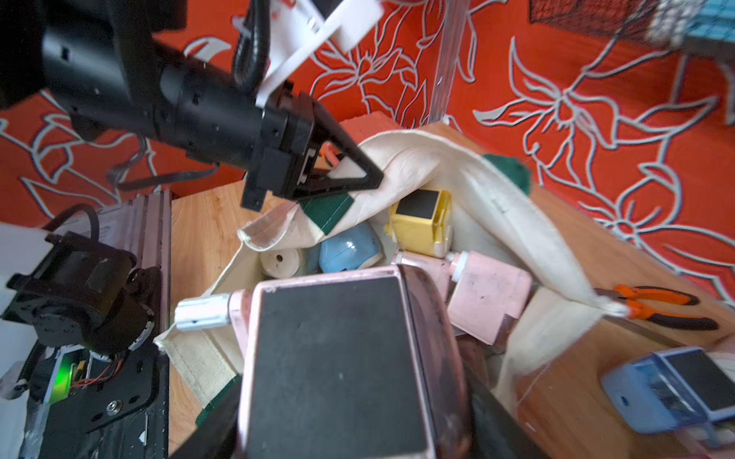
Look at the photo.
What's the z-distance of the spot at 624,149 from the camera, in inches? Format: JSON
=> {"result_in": 18}
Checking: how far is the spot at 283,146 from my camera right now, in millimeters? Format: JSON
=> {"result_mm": 177}
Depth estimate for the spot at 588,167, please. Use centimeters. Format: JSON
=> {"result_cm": 50}
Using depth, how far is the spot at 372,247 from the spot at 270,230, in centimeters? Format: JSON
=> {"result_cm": 18}
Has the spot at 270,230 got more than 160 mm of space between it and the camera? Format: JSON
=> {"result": true}
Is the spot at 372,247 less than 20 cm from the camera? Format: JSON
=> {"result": false}
